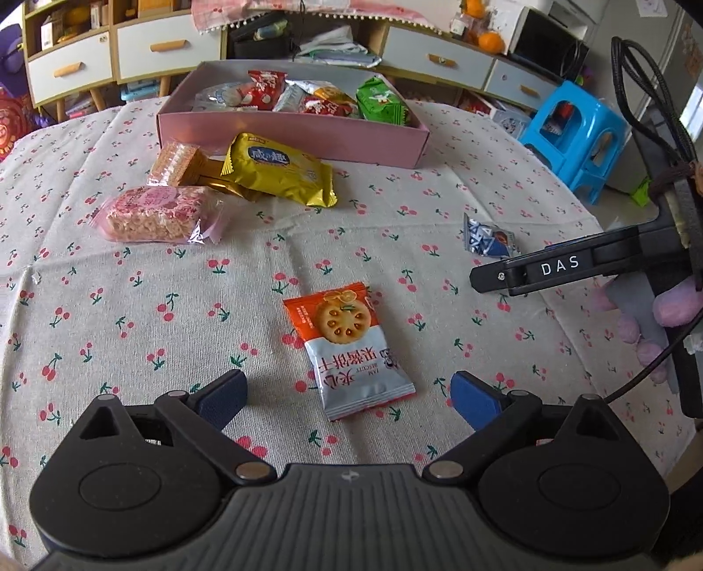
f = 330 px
Check which of the spot at [269, 410] and the spot at [346, 106] is farther from the camera.
A) the spot at [269, 410]
B) the spot at [346, 106]
B
Say which is nearer to the lens: the spot at [328, 199] or the spot at [332, 46].
A) the spot at [332, 46]
B) the spot at [328, 199]
B
How far does the spot at [217, 58] lie from the point of view of this shot?
A) 1559mm
B) 195mm
C) 780mm
D) 390mm
C
Tell me if the spot at [505, 213] is nearer to the camera than 200mm.
A) Yes
B) No
B
Work out how far the spot at [171, 307] is from the camera's viewpoint.
A) 166mm
B) 245mm
C) 362mm
A
Give the 3D distance separating the spot at [269, 410] and the spot at [217, 58].
A) 1113mm
B) 2446mm
C) 5377mm
A
